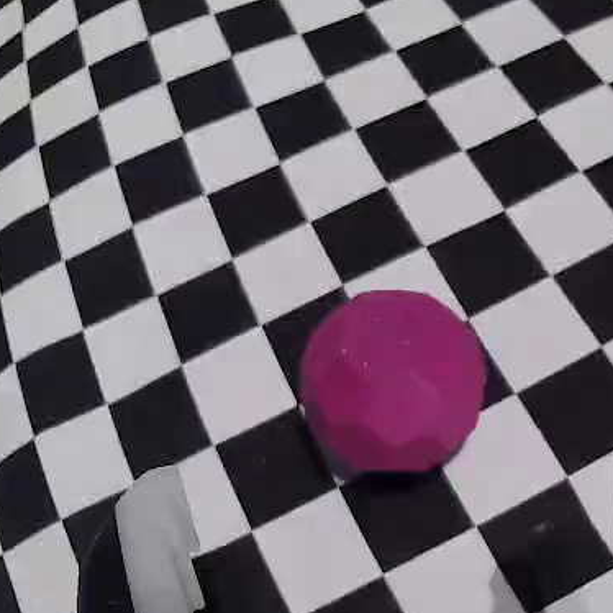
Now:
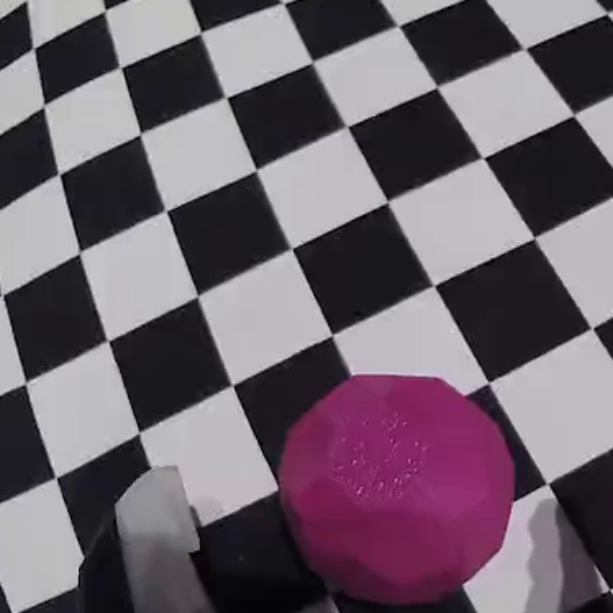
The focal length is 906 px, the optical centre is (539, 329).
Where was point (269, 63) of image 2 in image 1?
[288, 80]
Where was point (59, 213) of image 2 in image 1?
[114, 196]
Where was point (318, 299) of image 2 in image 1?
[331, 258]
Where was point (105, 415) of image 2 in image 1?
[152, 352]
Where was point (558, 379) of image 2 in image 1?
[523, 314]
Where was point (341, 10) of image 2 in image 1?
[347, 39]
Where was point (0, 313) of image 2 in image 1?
[61, 275]
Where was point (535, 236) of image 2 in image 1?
[505, 209]
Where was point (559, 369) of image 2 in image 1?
[524, 306]
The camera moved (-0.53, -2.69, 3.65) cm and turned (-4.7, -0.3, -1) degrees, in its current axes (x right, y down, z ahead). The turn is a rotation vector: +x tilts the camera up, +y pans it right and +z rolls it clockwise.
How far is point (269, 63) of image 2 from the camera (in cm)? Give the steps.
In image 1: (288, 80)
Lens distortion: too large to triangulate
Depth ≈ 17.6 cm
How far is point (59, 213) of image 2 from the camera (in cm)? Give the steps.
In image 1: (114, 196)
Lens distortion: too large to triangulate
Depth ≈ 15.8 cm
